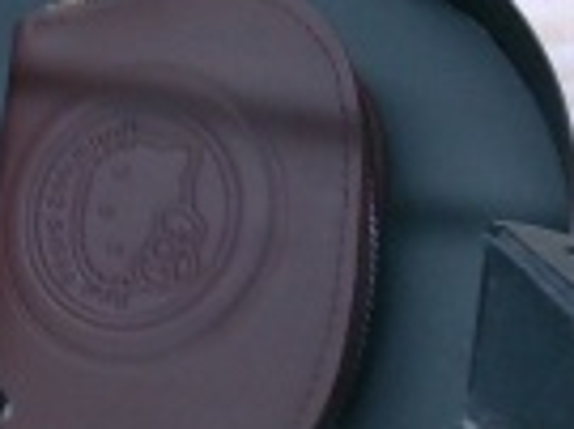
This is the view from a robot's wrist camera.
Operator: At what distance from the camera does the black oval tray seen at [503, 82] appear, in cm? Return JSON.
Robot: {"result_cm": 20.4}
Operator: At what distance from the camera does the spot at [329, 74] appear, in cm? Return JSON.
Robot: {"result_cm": 18.3}
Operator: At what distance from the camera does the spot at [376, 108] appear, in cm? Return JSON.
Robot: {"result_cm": 20.7}
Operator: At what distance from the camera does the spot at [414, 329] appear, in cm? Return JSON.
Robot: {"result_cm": 19.5}
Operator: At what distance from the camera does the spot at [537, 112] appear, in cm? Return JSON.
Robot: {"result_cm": 20.0}
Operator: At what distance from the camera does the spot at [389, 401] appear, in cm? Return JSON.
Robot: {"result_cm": 19.2}
